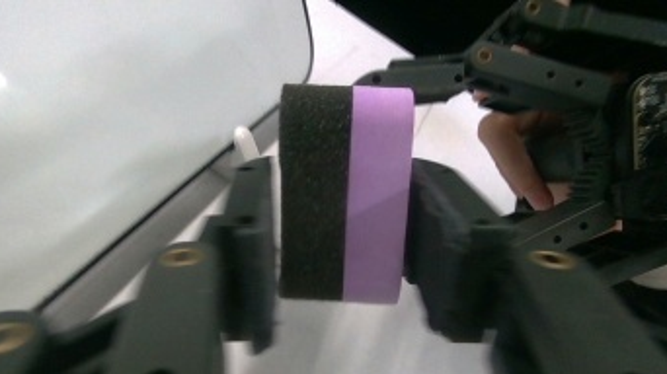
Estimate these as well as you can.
I'm curious how long the purple eraser near 385,104 is. Answer in centimeters. No need to be exact. 5 centimetres.
Give the depth of the purple eraser near 385,104 relative to the camera. Answer in centimeters. No need to be exact. 10 centimetres.
